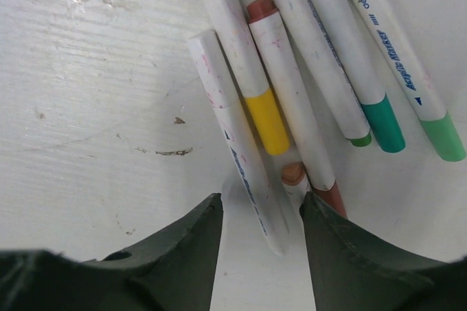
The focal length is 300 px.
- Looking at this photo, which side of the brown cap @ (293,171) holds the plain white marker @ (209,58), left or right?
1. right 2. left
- 2
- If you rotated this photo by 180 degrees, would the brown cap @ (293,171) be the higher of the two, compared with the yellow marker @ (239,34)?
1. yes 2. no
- 1
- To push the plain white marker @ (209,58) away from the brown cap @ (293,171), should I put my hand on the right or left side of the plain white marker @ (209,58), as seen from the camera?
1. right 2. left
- 1
